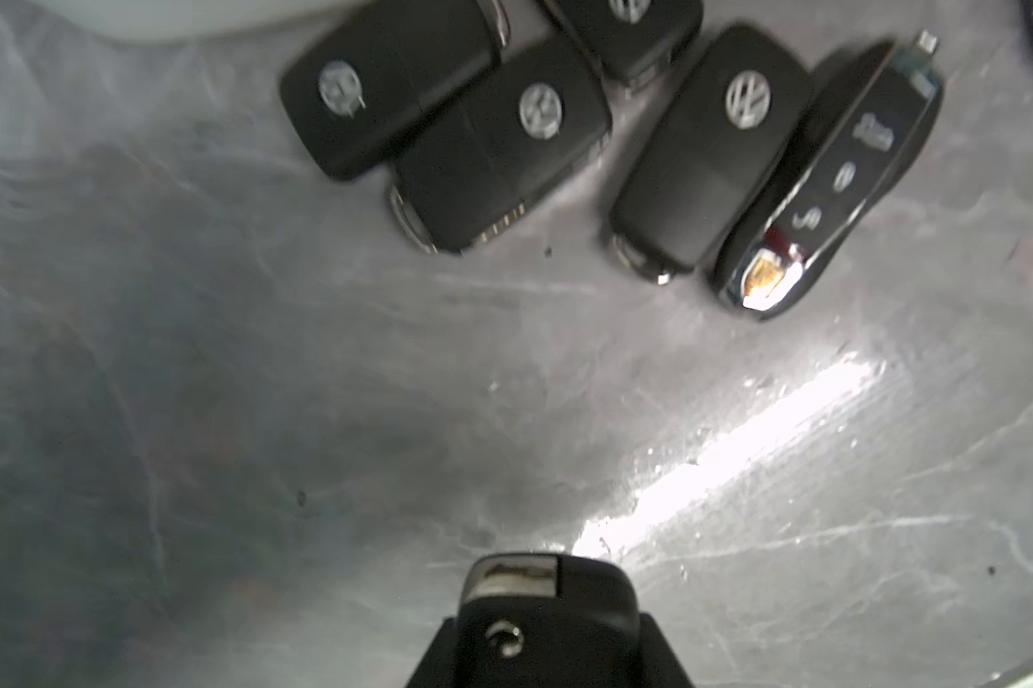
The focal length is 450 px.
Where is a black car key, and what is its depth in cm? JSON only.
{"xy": [523, 128], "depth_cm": 12.4}
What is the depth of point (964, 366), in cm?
14.2
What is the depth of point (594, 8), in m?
0.12
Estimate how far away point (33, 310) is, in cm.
15.2
